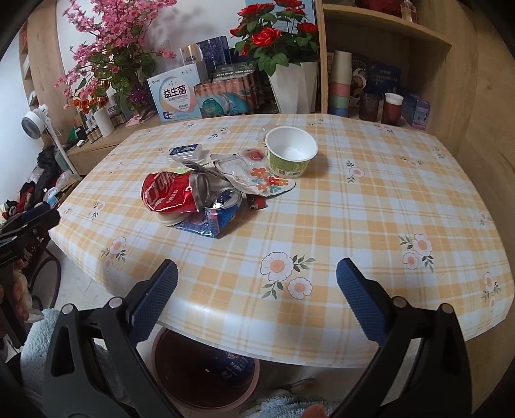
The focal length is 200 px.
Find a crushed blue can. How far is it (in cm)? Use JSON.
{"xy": [222, 205], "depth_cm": 26.0}
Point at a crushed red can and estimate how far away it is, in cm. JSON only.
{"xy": [167, 192], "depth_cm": 27.4}
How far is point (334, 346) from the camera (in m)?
0.15
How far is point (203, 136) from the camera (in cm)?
51.4
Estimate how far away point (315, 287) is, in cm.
20.2
